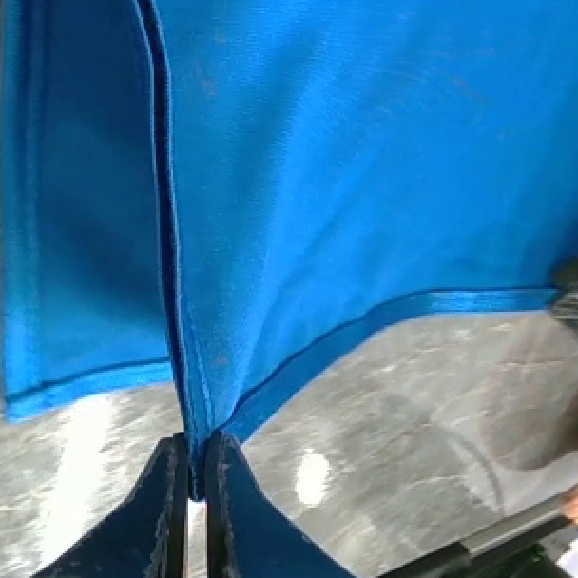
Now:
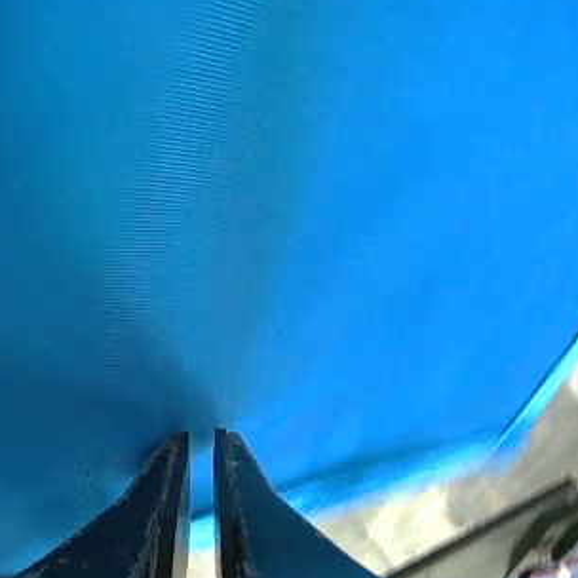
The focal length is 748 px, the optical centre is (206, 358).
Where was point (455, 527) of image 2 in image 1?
[373, 570]
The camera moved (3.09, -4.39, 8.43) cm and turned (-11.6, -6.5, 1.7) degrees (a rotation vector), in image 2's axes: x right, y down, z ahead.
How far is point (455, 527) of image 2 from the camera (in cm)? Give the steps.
Match in image 1: (373, 570)
Lens distortion: small
Without the rotation = (373, 570) rotated by (11.6, 6.5, -1.7) degrees = (461, 411)
Shift in y = 411 − 527 = -116 px
Pixels from centre = 411 − 358 = 53 px
Depth = (focal length × move down − pixels from centre × move ahead) / shift = (748 × (-4.39) − 53 × 8.43) / (-116) = (-3283.72 − 446.79) / (-116) = -3730.51 / (-116) = 32.2 cm
